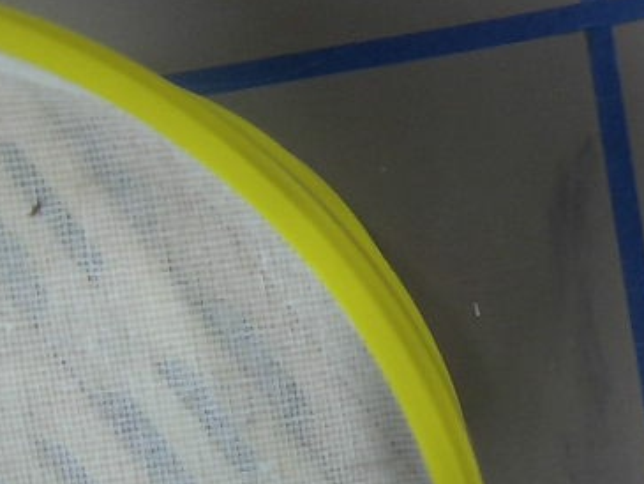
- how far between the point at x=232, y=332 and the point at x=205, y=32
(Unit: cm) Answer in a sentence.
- Between the point at x=232, y=332 and the point at x=205, y=32, the distance is 16.9 cm.
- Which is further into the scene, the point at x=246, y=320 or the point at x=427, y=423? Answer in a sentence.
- When the point at x=246, y=320 and the point at x=427, y=423 are compared by camera distance, the farther is the point at x=246, y=320.
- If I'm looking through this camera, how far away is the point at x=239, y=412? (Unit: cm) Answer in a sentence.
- The point at x=239, y=412 has a depth from the camera of 18.0 cm.
